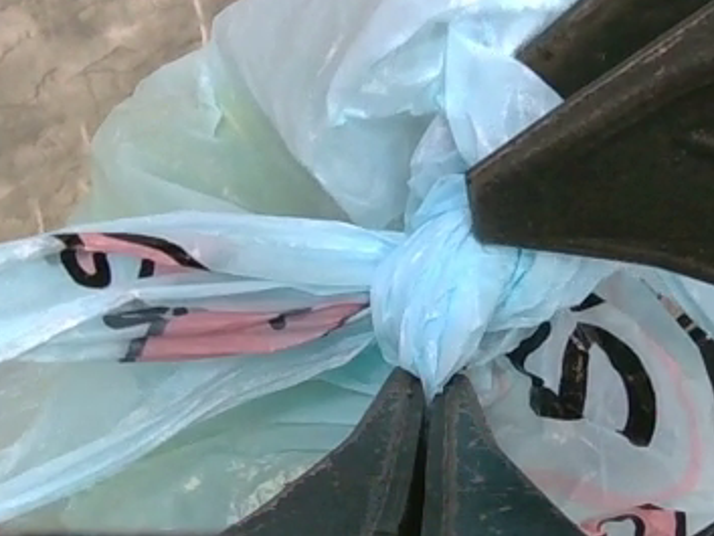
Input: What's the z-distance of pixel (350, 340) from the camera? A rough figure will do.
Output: about 15 centimetres
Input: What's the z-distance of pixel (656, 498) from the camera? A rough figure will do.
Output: about 15 centimetres
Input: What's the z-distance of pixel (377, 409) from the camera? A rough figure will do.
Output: about 12 centimetres
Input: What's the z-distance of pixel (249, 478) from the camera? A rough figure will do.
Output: about 17 centimetres
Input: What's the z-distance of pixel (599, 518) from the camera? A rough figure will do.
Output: about 14 centimetres
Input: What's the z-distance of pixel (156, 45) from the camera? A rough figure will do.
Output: about 27 centimetres
